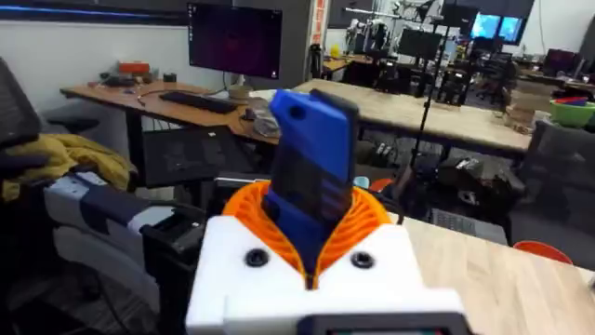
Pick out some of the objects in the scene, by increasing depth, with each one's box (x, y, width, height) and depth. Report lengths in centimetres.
silver laptop: [431, 208, 77, 38], 104.8 cm
yellow jacket: [1, 134, 135, 68], 136.3 cm
black office chair: [510, 122, 85, 148], 157.2 cm
green plastic bin: [551, 100, 44, 27], 174.3 cm
black keyboard: [160, 92, 77, 22], 174.7 cm
black computer monitor: [188, 3, 95, 76], 180.5 cm
orange box: [118, 61, 33, 13], 204.0 cm
black office chair: [341, 61, 39, 27], 418.4 cm
black computer monitor: [397, 29, 46, 31], 420.9 cm
black office chair: [476, 55, 42, 49], 504.7 cm
black computer monitor: [543, 49, 36, 27], 525.4 cm
black computer monitor: [498, 17, 25, 26], 534.4 cm
black computer monitor: [470, 13, 31, 25], 545.0 cm
black computer monitor: [473, 37, 21, 15], 553.8 cm

